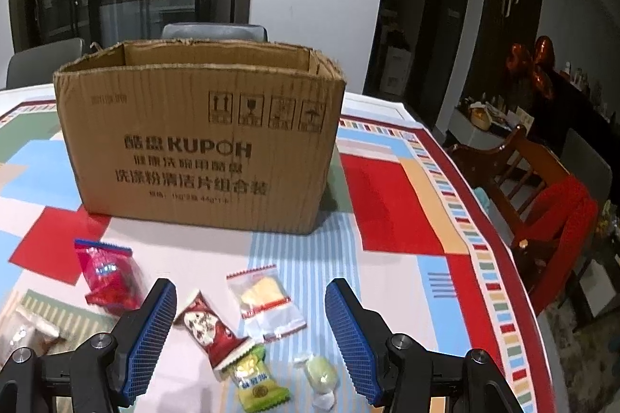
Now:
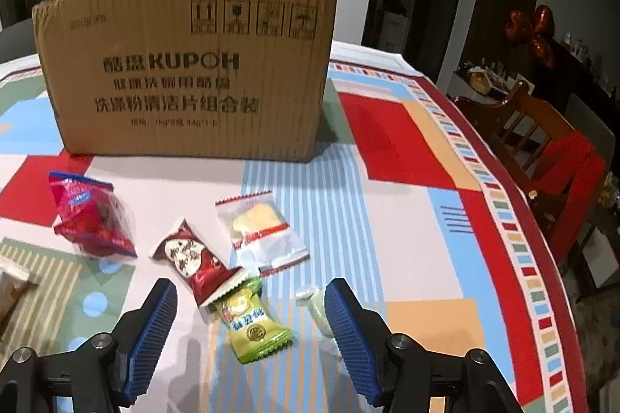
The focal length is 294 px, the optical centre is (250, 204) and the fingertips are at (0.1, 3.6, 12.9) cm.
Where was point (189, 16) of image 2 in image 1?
[207, 106]
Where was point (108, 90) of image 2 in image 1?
[128, 164]
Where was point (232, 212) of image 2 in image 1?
[241, 285]
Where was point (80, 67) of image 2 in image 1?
[102, 140]
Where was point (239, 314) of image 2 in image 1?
[246, 376]
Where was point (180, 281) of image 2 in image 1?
[197, 346]
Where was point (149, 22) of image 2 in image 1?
[169, 107]
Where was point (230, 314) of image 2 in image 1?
[239, 377]
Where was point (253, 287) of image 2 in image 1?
[259, 354]
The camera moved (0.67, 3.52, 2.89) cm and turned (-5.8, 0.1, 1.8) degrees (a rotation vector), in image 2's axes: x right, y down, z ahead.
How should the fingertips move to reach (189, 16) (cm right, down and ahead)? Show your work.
In image 1: (207, 106)
Lens distortion: too large to triangulate
Depth ≈ 16.0 cm
Right of the camera ≈ -4.0 cm
Down from the camera ≈ -12.2 cm
From the fingertips = (right, down, depth) - fingertips = (-4.0, -12.2, 16.0) - (0.1, 3.6, 12.9) = (-4.1, -15.8, 3.1) cm
Would closing now pinch that exact spot? no
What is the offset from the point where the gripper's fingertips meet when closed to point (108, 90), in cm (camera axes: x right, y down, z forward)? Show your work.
In image 1: (128, 164)
Lens distortion: too large to triangulate
Depth ≈ 19.9 cm
Right of the camera ≈ -11.1 cm
Down from the camera ≈ -8.9 cm
From the fingertips = (right, down, depth) - fingertips = (-11.1, -8.9, 19.9) - (0.1, 3.6, 12.9) = (-11.2, -12.5, 7.0) cm
Would closing now pinch that exact spot? no
